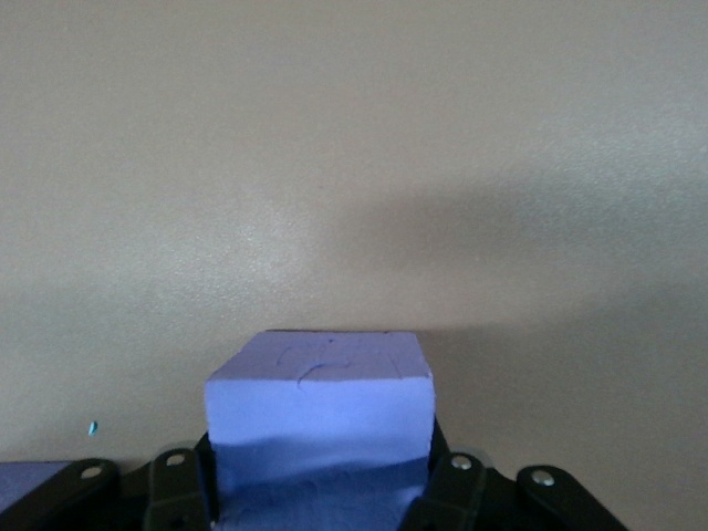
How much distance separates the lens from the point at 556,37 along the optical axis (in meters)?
0.160

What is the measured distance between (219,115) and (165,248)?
58mm

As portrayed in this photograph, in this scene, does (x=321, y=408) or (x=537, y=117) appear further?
(x=537, y=117)

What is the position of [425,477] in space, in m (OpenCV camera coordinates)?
(0.019, 0.058, 0.119)

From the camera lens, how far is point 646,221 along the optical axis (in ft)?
0.531

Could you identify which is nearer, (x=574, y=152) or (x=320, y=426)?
(x=320, y=426)

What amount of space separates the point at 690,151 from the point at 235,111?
0.175m

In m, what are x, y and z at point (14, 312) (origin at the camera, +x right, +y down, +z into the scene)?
(-0.147, 0.018, 0.183)

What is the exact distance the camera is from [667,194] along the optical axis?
0.161m

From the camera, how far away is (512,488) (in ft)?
0.357

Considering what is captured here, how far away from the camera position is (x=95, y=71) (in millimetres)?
174

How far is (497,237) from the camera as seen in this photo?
6.54 inches

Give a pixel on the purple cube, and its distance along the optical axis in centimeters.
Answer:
[319,433], 11.1 centimeters

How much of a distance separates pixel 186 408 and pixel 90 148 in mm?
115

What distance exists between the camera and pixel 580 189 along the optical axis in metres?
0.163

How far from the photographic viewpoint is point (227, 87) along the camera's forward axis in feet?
0.559

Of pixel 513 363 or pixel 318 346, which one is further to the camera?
pixel 513 363

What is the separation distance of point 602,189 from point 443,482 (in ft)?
0.409
